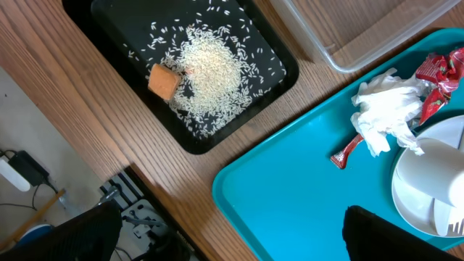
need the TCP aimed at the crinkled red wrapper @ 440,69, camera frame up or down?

up

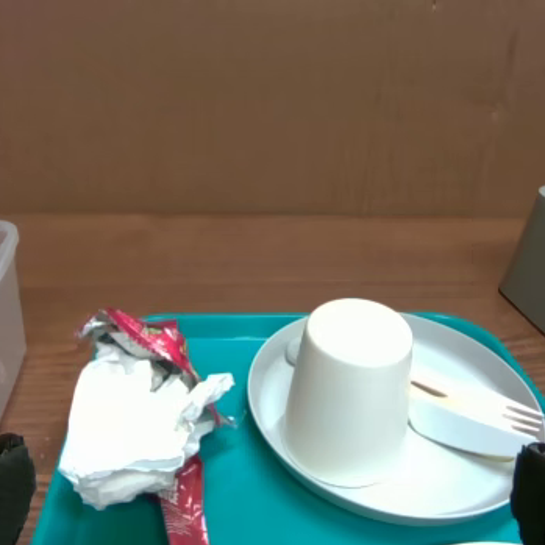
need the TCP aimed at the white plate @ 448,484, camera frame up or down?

down

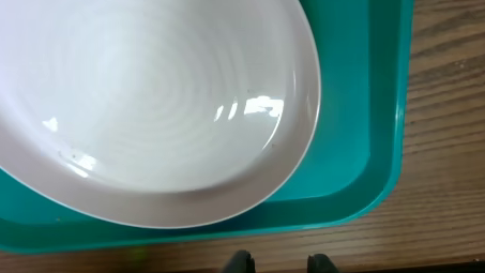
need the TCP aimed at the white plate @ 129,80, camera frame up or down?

up

